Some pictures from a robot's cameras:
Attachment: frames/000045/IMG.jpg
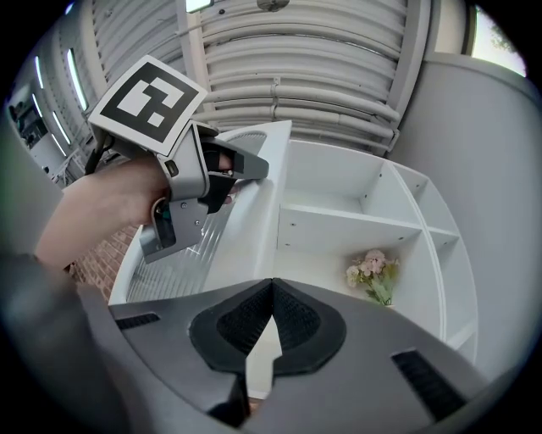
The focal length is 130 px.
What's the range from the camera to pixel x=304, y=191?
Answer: About 60 centimeters.
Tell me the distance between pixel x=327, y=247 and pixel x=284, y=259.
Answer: About 14 centimeters.
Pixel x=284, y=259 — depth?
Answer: About 42 centimeters.
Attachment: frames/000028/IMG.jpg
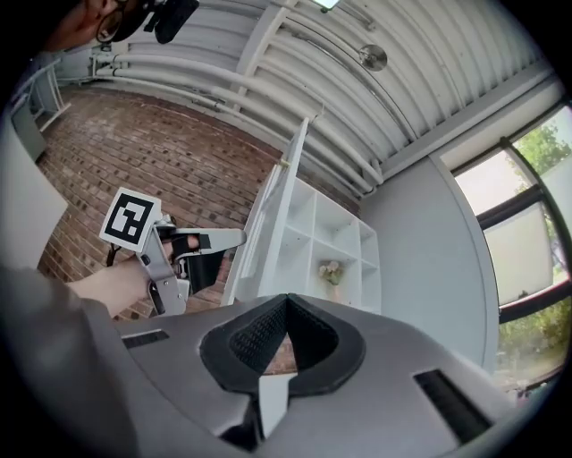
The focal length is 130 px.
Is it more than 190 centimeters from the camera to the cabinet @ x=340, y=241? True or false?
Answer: False.
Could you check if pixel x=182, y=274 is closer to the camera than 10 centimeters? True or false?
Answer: False.
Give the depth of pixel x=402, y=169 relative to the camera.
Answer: About 126 centimeters.
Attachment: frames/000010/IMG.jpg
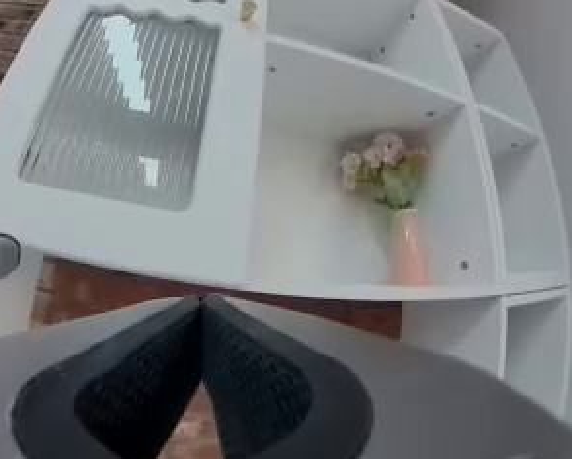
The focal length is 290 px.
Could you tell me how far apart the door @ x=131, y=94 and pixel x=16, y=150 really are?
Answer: About 14 centimeters.
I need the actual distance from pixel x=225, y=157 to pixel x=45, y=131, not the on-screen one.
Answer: About 19 centimeters.
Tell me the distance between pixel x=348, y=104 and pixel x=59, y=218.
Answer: About 48 centimeters.
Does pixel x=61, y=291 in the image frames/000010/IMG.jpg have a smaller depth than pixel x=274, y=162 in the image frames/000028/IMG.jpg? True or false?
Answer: True.
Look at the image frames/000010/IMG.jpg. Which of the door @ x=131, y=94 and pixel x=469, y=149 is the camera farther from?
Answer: Pixel x=469, y=149.
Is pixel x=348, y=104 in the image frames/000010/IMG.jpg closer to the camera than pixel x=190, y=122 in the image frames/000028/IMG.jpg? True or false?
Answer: True.
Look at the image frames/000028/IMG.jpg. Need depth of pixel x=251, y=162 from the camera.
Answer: About 103 centimeters.
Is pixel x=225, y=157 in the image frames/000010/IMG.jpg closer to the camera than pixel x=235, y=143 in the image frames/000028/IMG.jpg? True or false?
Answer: True.
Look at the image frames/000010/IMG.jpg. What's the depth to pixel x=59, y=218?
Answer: About 22 centimeters.
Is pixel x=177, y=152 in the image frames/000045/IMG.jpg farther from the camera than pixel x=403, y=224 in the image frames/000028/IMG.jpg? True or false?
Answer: False.
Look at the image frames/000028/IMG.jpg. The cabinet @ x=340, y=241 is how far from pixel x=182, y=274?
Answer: About 102 centimeters.
